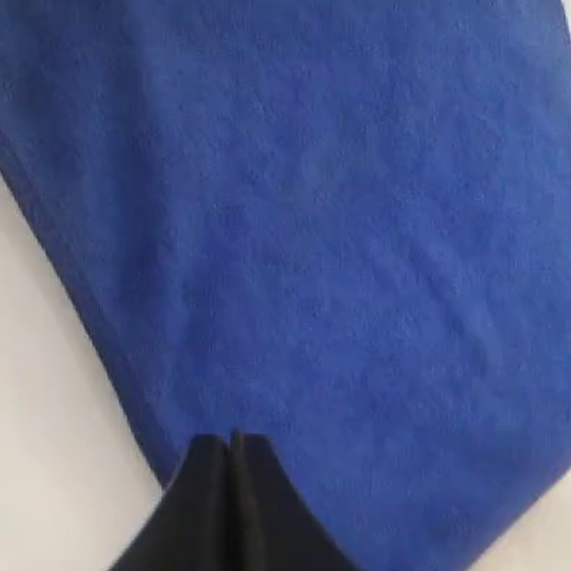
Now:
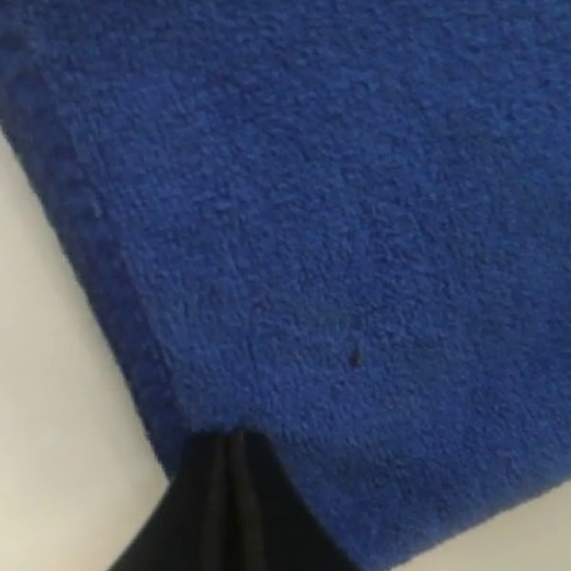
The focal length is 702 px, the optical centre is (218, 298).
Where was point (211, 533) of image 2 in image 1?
on the gripper
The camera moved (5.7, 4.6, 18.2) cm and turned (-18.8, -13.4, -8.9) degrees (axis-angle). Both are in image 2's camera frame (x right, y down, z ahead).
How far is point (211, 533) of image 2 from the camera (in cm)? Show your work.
Match in image 1: it moves with the camera, so can't triangulate
Depth by eye ≈ 8.5 cm
